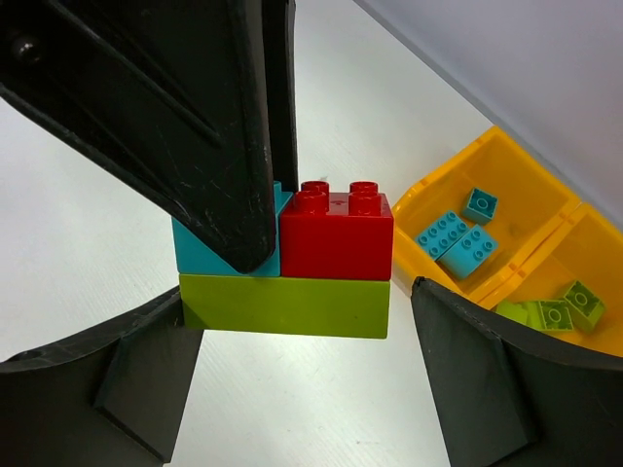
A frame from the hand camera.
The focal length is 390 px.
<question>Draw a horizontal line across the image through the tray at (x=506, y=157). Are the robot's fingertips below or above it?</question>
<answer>The robot's fingertips appear below the tray at (x=506, y=157) in the image.</answer>
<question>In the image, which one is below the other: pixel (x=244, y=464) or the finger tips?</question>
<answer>Pixel (x=244, y=464) appears below the finger tips in the image.</answer>
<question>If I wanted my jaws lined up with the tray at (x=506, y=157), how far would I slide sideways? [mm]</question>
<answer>Around 214 mm right.</answer>
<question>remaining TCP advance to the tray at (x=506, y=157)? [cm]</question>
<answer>The tray at (x=506, y=157) is 25 cm ahead.</answer>
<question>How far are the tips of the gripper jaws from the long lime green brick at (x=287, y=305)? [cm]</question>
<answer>The long lime green brick at (x=287, y=305) is 4 cm away.</answer>
